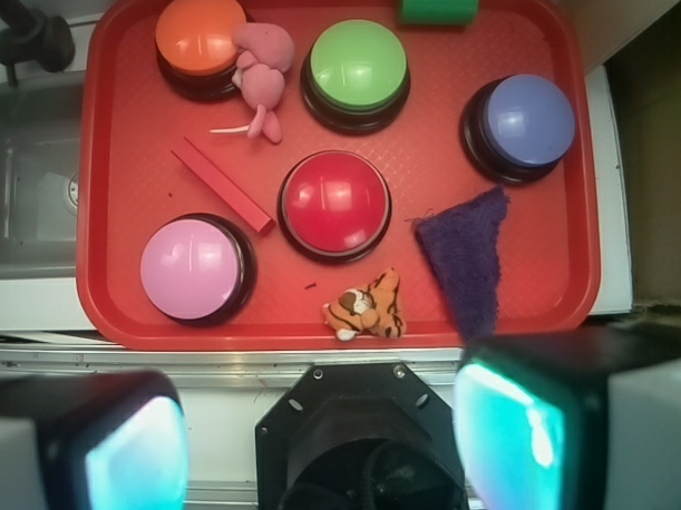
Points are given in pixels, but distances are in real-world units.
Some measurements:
the spot at pixel (529, 180) to the spot at pixel (84, 183) dist	0.36m
red tray position in the image	(123, 158)
the spot at pixel (313, 121)–the spot at pixel (174, 162) distance	0.12m
the flat dark purple fuzzy wedge at (467, 253) z distance from camera	0.28m
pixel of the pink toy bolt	not in the image
the purple button at (525, 121) range from camera	0.27m
